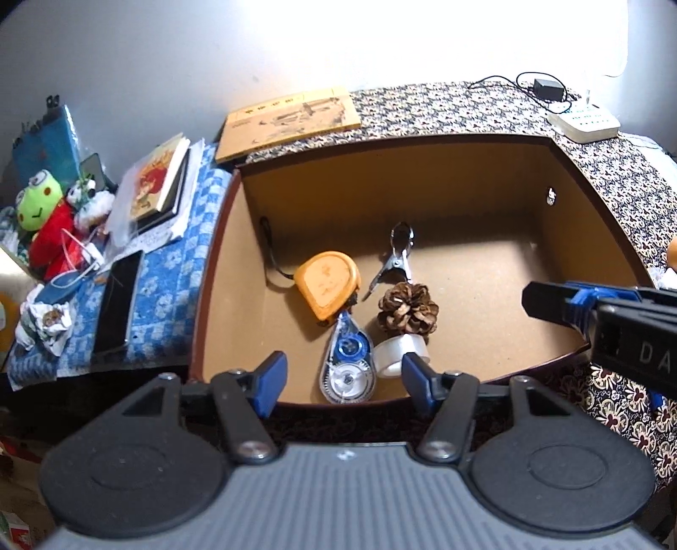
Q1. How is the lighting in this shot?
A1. Bright at the top, darker at the lower edges.

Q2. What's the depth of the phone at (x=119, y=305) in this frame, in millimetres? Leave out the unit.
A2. 345

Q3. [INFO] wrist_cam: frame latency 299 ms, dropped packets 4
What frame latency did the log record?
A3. The log recorded a frame latency of 299 ms.

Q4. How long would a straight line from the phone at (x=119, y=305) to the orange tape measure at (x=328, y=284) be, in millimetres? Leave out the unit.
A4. 301

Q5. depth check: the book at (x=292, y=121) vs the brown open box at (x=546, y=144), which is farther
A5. book

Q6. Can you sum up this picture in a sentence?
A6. A robot gripper is held in front of an open brown box holding a few small items, set on a patterned cloth among other household clutter.

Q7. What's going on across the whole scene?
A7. A dark gripper with blue-tipped fingers faces an open brown box containing an orange tape measure, a metal clip, a pine cone, a white roll and a blue and clear correction-tape-like dispenser. To the left, a blue patterned cloth holds books, a dark phone-like object and a green frog plush. Behind the box are a wooden-looking board, a white device and a black cable against a pale wall.

